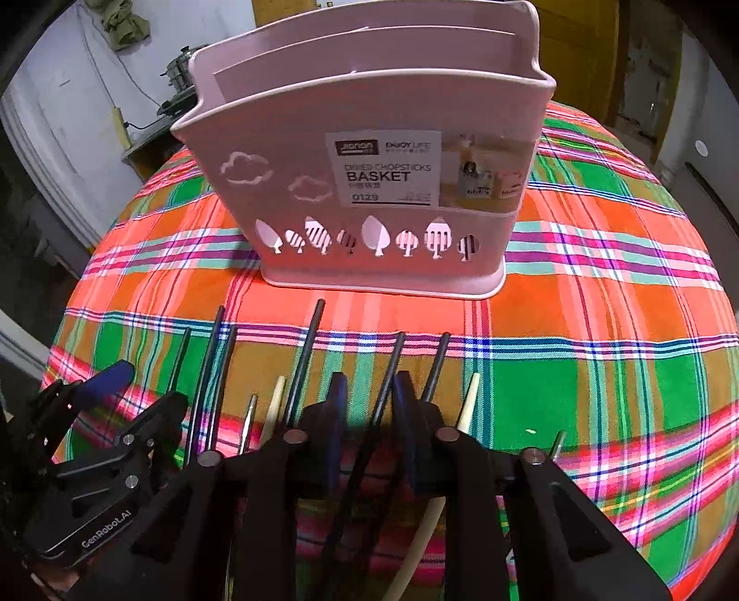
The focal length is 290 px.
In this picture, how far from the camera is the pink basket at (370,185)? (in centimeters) 10.0 centimeters
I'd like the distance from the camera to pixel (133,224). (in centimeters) 25.4 centimeters
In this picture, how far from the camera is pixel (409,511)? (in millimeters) 92 millimeters
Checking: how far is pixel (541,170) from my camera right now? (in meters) 0.188 meters
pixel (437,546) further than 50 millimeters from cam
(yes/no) Yes
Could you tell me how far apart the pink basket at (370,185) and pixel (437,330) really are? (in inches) 2.9 inches
